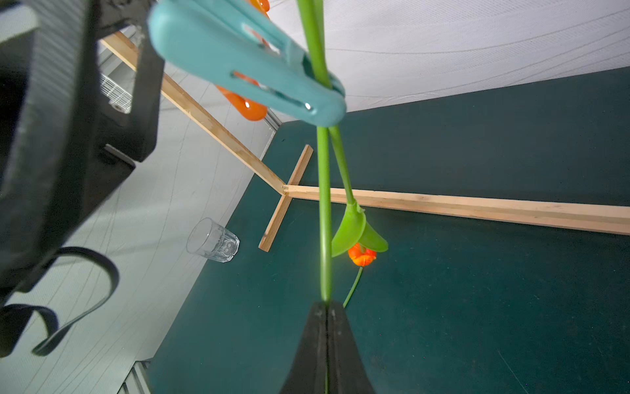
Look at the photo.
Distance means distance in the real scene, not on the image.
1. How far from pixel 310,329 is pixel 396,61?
20.8 inches
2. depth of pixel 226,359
16.2 inches
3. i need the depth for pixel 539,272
10.1 inches
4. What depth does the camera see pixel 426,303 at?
11.7 inches
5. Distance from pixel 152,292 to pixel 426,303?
25.3 inches
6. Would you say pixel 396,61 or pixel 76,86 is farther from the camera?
Pixel 396,61
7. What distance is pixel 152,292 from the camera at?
22.3 inches
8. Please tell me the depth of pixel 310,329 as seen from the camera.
3.1 inches
